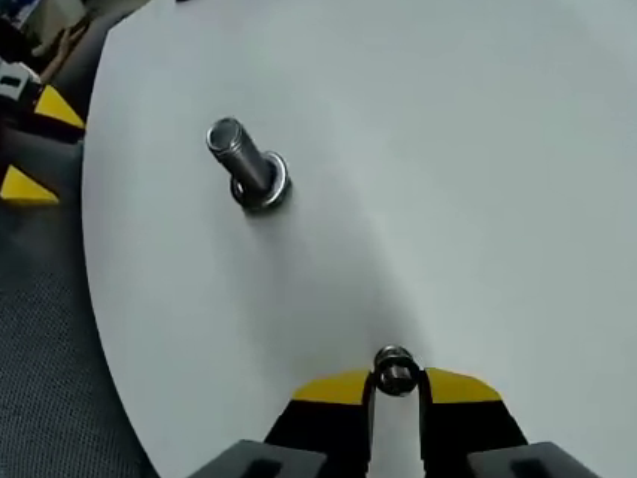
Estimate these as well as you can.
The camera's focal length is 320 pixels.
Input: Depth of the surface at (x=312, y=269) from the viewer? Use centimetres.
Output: 18.0cm.
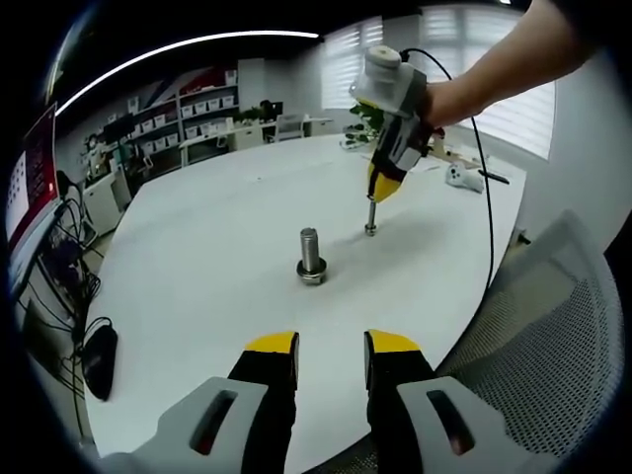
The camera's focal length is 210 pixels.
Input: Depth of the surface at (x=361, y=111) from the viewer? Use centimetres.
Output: 80.0cm.
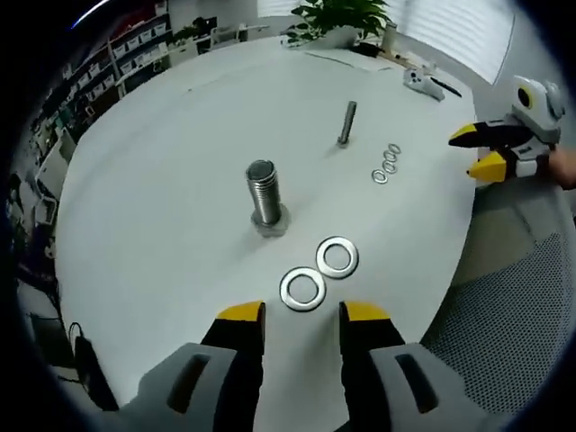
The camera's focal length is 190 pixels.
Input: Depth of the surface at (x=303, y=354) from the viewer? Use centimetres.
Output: 11.7cm.
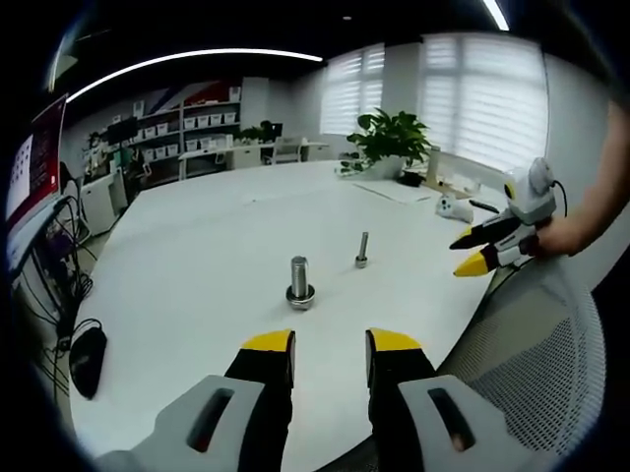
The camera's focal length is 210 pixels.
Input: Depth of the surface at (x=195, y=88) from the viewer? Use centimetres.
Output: 339.9cm.
